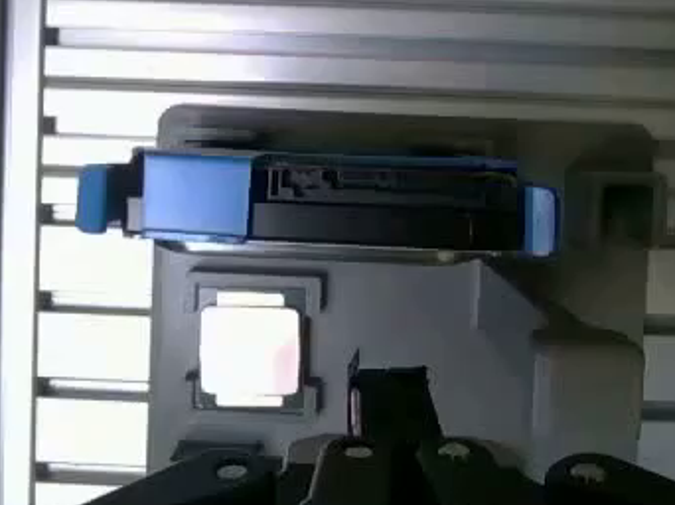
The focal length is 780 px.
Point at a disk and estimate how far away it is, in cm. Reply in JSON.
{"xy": [328, 202], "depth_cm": 19.1}
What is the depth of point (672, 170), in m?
0.340
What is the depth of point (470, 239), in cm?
19.0
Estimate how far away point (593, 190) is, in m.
0.297
